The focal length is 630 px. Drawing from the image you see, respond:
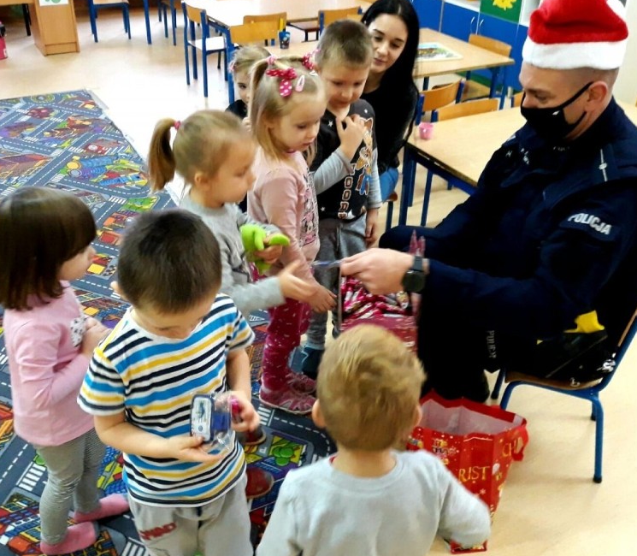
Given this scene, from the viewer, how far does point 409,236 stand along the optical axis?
231cm

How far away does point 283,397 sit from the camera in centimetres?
250

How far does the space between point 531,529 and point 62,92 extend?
546 centimetres

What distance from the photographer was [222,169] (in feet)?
5.34

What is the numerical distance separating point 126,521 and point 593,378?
1581 mm

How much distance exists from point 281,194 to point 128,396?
842mm

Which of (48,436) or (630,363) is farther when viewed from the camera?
(630,363)

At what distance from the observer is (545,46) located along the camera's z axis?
5.64 feet

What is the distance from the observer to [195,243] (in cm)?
121

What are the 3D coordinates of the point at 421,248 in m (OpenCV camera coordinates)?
(0.35, -0.10, 2.10)

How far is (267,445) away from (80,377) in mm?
1004

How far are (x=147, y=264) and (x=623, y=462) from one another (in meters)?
1.99

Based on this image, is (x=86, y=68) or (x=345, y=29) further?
(x=86, y=68)

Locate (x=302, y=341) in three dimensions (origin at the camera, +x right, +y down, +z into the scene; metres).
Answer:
(-0.07, 0.29, 2.91)

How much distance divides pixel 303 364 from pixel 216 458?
51.4 inches

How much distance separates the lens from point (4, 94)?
573 cm

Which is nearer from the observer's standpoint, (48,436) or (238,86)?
(48,436)

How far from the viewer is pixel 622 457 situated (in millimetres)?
2357

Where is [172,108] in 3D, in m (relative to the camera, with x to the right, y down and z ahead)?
(-1.30, -1.51, 5.58)

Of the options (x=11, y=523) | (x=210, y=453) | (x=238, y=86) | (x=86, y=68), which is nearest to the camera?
(x=210, y=453)

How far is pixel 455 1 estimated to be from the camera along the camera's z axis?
6.61m

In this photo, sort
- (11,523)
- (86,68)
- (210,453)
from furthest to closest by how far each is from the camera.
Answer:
(86,68), (11,523), (210,453)

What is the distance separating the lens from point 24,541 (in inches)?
78.4
